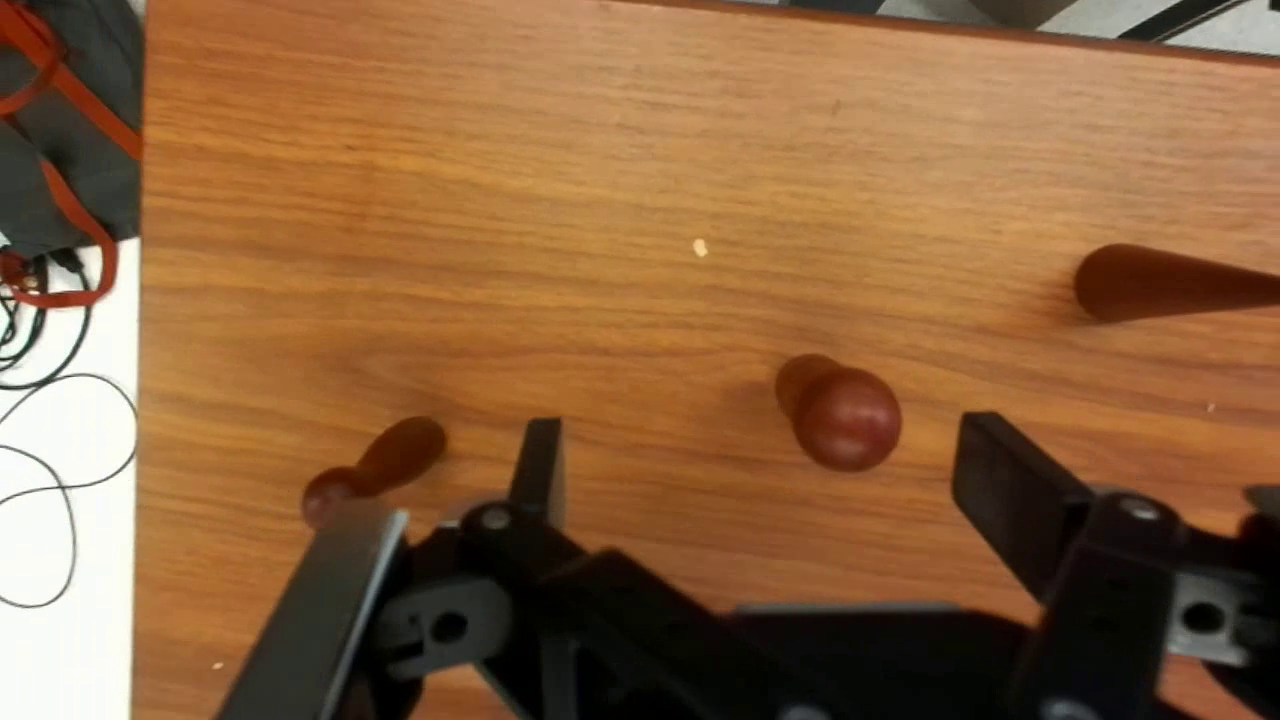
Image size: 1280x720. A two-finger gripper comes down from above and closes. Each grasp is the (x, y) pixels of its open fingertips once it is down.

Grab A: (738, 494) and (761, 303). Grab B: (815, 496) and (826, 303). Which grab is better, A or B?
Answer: B

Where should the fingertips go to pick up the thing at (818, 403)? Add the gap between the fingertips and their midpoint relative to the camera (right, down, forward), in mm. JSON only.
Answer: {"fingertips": [[764, 451], [905, 351]], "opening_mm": 49, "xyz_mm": [56, 12, 213]}

